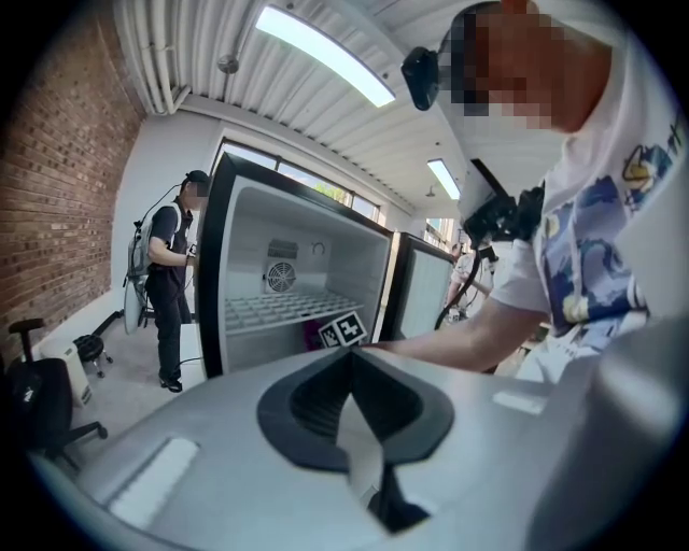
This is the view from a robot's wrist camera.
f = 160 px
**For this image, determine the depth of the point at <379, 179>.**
Depth: 120.0in.

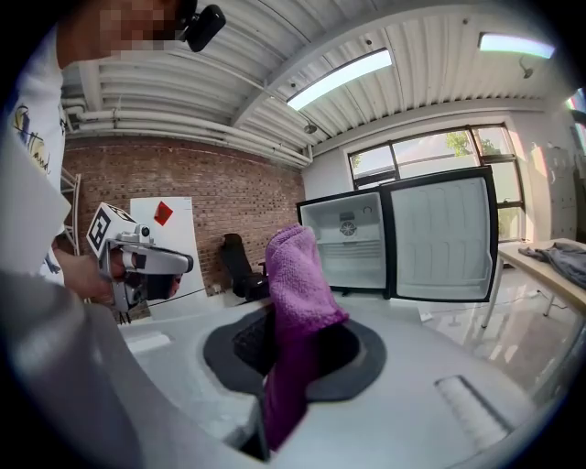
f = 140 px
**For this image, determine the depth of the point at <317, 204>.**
Depth: 25.0in.

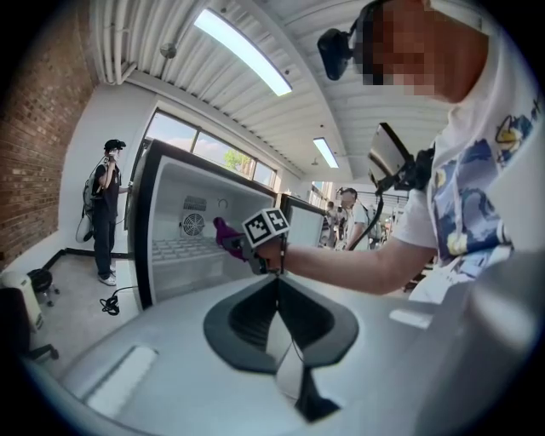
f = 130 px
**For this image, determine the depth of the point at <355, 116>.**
Depth: 57.1in.

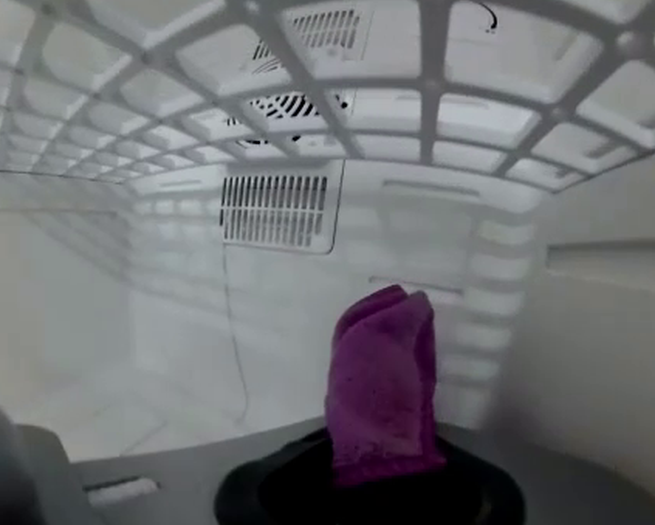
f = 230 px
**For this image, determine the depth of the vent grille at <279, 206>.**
Depth: 6.3in.

